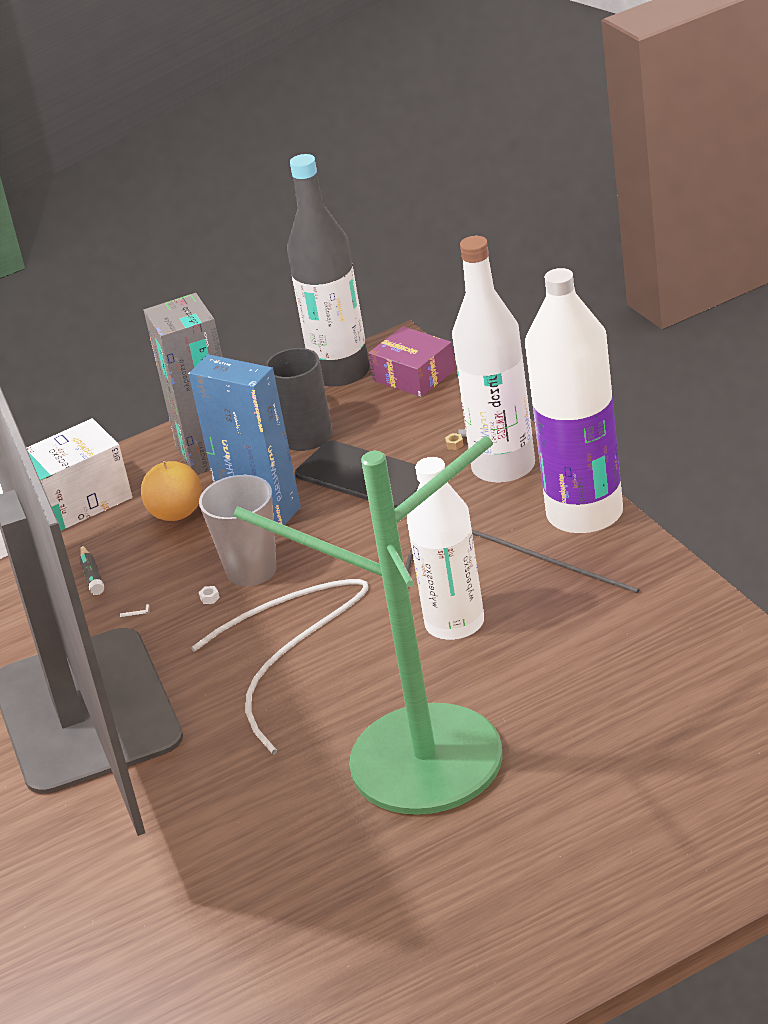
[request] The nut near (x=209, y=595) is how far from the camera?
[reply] About 2.57 metres
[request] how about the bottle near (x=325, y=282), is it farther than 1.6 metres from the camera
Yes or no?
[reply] Yes
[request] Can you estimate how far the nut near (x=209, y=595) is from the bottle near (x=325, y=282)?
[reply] About 0.46 metres
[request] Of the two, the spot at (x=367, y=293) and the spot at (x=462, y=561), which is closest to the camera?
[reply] The spot at (x=462, y=561)
